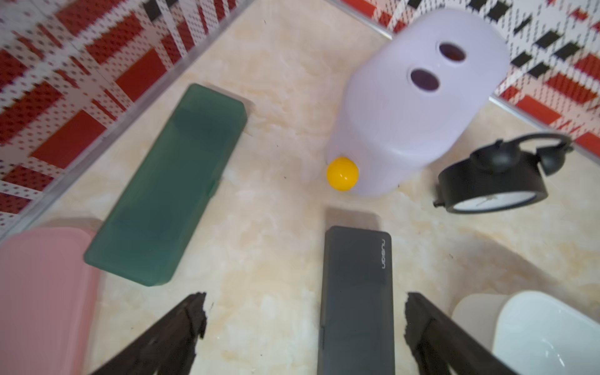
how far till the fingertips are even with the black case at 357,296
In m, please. 0.075
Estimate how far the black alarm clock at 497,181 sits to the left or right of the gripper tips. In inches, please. right: 7.3
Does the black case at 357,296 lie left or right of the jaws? right
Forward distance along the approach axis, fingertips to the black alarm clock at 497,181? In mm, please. 119
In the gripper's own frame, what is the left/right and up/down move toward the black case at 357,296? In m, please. right: 0.053 / down: 0.095
